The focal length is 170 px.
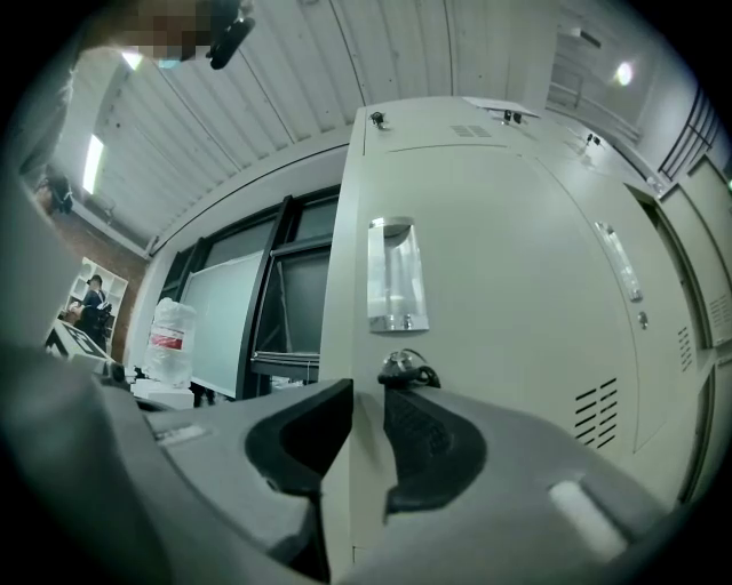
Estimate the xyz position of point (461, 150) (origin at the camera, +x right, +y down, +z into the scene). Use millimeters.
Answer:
(150, -226, 206)

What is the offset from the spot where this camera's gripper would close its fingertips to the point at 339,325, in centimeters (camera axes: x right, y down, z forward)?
(-1.7, -2.5, 4.2)

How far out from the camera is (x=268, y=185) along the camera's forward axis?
1430 millimetres

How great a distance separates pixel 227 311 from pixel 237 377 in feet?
2.203

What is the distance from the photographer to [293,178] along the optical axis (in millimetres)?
1395

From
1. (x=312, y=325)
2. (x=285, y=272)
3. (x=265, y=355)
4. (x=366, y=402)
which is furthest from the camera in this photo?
(x=285, y=272)

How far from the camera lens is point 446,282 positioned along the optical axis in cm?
13.7

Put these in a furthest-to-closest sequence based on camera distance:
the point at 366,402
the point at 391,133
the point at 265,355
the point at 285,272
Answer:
the point at 285,272 > the point at 265,355 > the point at 391,133 > the point at 366,402

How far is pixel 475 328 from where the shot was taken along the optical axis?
118 mm

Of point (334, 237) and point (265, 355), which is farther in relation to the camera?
point (265, 355)

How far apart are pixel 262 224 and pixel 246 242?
0.901 ft

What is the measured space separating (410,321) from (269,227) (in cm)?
197.3

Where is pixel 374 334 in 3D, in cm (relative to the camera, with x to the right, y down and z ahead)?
(0.6, 3.4, 13.7)

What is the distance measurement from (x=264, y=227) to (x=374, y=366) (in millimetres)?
2050

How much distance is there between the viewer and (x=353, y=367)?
13.1 cm

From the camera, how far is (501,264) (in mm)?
130

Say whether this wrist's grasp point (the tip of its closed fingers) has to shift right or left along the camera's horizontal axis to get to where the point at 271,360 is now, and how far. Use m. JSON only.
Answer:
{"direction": "left", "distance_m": 0.569}

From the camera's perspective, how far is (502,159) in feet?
0.594

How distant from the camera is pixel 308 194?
61.13 inches

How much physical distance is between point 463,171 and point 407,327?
0.219 meters

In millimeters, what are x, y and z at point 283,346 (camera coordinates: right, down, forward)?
(-647, 418, 1222)

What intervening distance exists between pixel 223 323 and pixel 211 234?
1695 millimetres

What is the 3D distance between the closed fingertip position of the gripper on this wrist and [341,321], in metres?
0.053

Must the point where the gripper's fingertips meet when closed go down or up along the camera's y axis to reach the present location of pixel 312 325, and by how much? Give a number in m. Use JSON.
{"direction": "down", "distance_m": 0.174}

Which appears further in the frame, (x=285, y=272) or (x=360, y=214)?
(x=285, y=272)

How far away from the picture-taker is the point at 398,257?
6.23 inches

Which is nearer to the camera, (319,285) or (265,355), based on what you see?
(265,355)
